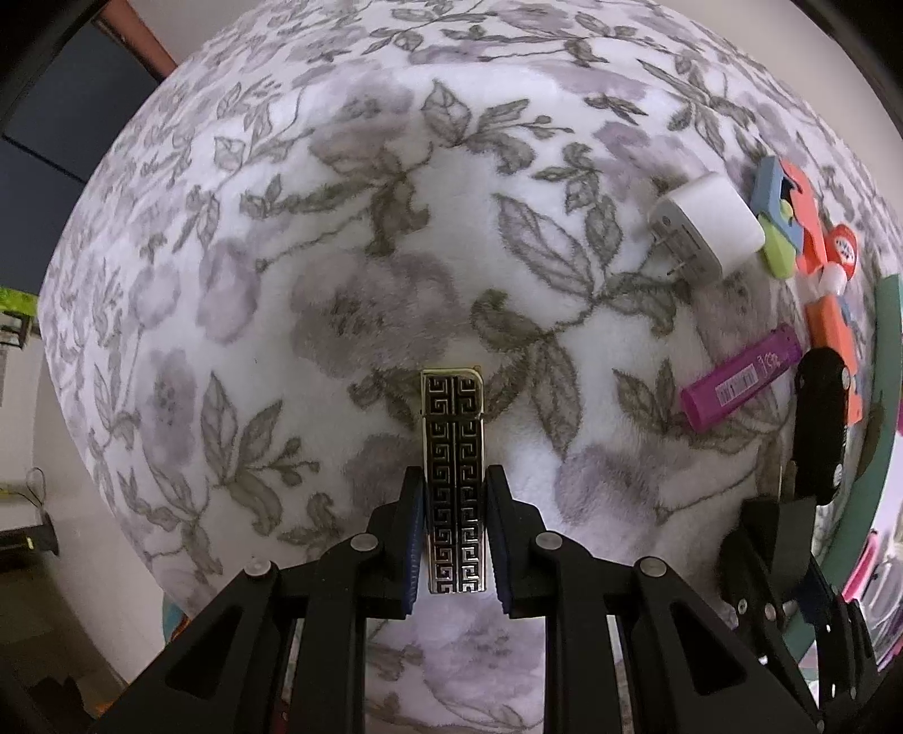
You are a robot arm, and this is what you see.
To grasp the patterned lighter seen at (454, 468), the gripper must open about 2 centimeters.
